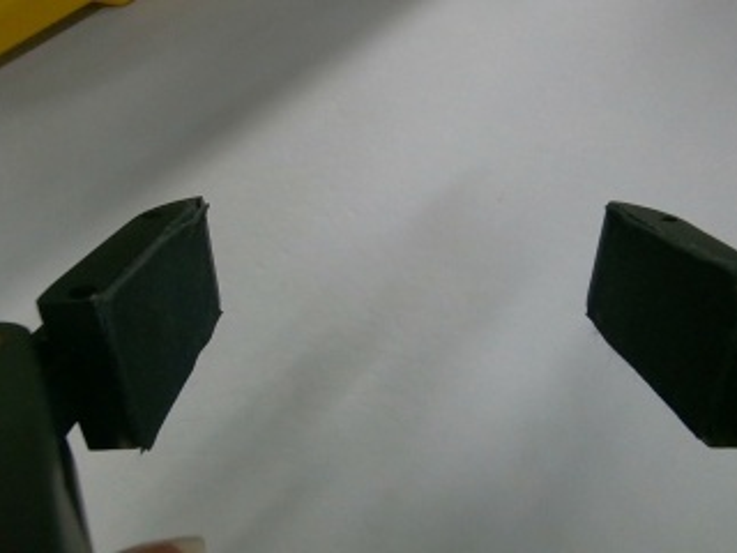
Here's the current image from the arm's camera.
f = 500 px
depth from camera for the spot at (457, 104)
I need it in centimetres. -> around 18.7 cm
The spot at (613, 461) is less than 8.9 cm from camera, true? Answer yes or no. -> no
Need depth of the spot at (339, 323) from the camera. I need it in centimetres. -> around 15.9 cm
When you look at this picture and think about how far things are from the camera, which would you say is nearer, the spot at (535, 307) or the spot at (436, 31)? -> the spot at (535, 307)
